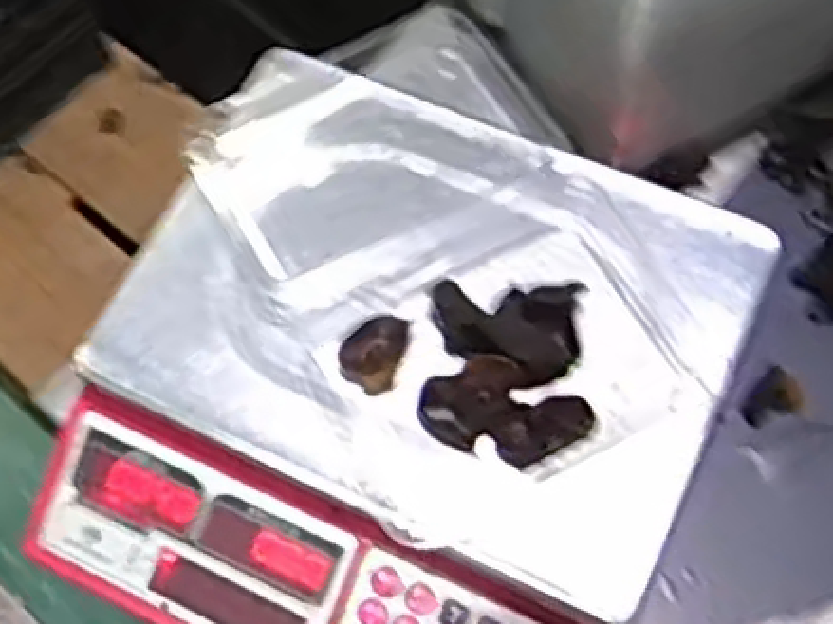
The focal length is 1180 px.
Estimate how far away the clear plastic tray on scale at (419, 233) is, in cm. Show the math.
Endpoints: (408, 18), (650, 490)
Physical size ≈ 27.2 cm
Apparent size = √((650 - 408)² + (490 - 18)²) = 530 px
Depth = focal length · physical size / apparent size = 1180 · 27.2 / 530 = 60.6 cm
